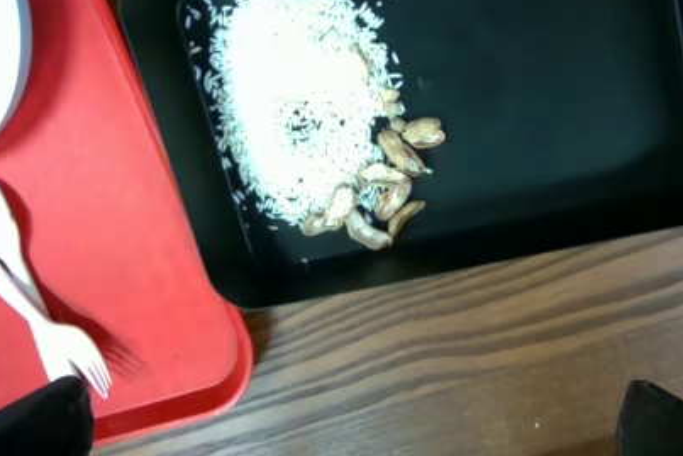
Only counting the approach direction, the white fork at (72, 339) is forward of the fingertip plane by 21.4 centimetres.
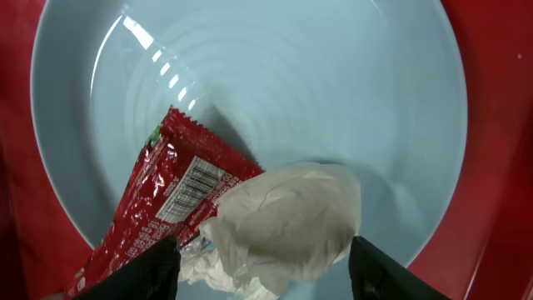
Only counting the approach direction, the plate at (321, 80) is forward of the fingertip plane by 4.6 centimetres.
